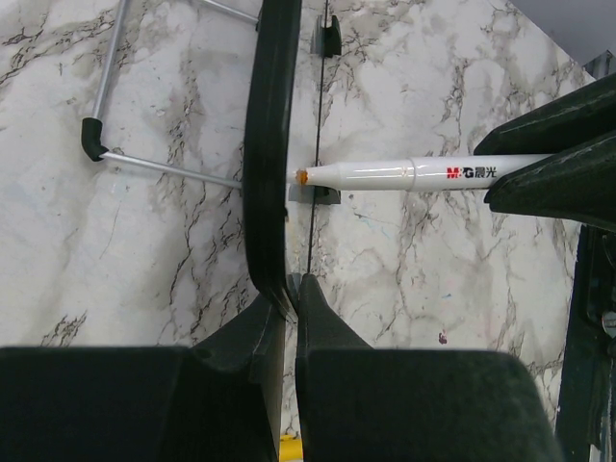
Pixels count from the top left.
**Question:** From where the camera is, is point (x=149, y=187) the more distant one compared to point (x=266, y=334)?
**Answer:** Yes

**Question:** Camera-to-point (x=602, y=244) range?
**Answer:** 411 millimeters

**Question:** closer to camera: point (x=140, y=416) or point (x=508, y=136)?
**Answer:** Point (x=140, y=416)

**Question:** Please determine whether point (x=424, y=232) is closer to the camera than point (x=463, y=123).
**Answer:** Yes

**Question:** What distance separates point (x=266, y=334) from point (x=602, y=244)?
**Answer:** 463 millimeters

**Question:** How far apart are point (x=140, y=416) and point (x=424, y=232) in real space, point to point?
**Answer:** 317 millimeters

